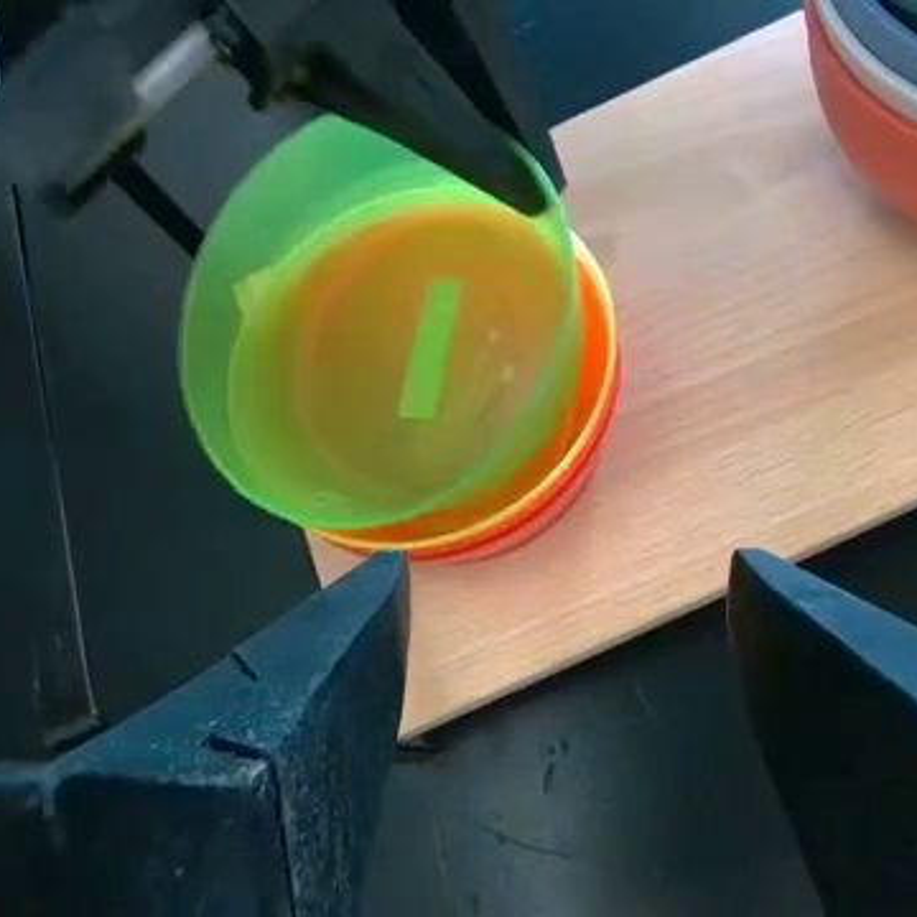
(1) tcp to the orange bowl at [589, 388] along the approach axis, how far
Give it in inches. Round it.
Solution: 5 in
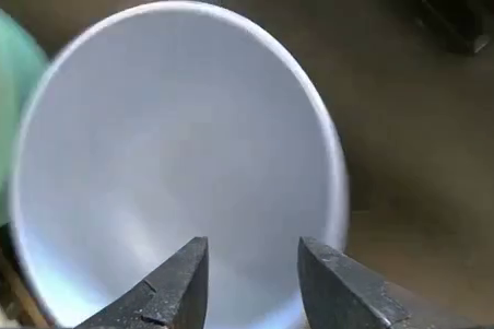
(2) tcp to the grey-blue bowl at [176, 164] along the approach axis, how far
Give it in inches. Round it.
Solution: 4 in
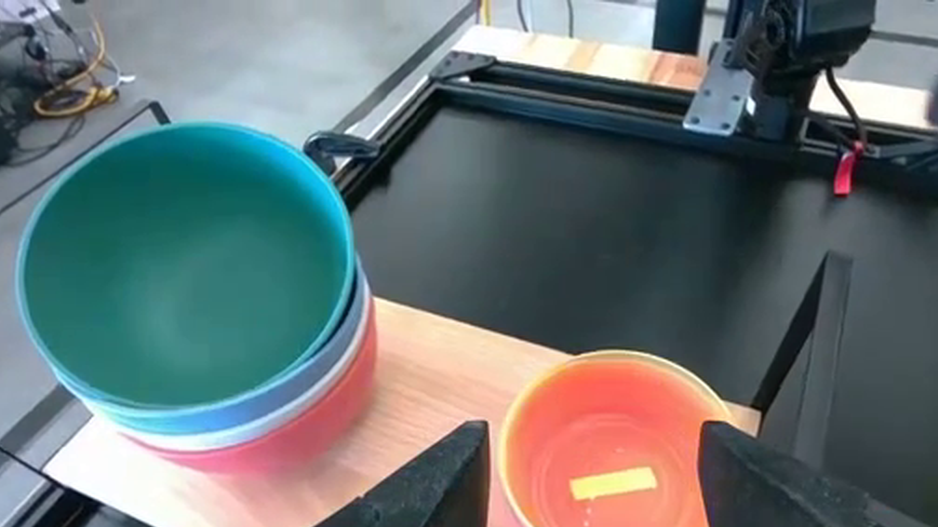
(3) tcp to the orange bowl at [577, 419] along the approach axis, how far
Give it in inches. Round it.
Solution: 8 in
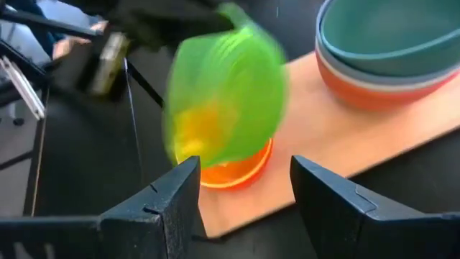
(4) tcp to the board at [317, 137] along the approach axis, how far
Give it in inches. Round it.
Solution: 8 in
